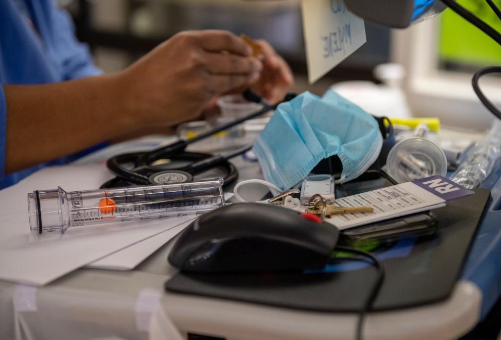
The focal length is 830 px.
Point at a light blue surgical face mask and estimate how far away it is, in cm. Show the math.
Pixel: (317, 139)
Edge pixels: (254, 150), (378, 127)
Span in pixels = √((378 - 254)² + (150 - 127)²) = 126 px
True span ≈ 10.4 cm
Distance = focal length · true span / span in pixels = 830 · 10.4 / 126 = 68.5 cm
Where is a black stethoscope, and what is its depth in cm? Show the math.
Pixel: (187, 160)
Edge pixels: (100, 187), (295, 96)
Span in pixels = √((295 - 100)² + (187 - 96)²) = 215 px
True span ≈ 19.5 cm
Distance = focal length · true span / span in pixels = 830 · 19.5 / 215 = 75.3 cm
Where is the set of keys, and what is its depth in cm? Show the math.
Pixel: (319, 204)
Edge pixels: (270, 198), (371, 212)
Span in pixels = √((371 - 270)² + (212 - 198)²) = 102 px
True span ≈ 7.4 cm
Distance = focal length · true span / span in pixels = 830 · 7.4 / 102 = 60.2 cm
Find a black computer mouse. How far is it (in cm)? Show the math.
Pixel: (253, 241)
Edge pixels: (173, 247), (337, 236)
Span in pixels = √((337 - 173)² + (247 - 236)²) = 164 px
True span ≈ 10.7 cm
Distance = focal length · true span / span in pixels = 830 · 10.7 / 164 = 54.2 cm
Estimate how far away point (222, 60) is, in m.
0.82
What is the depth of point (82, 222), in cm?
63.4
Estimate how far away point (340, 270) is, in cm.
54.0
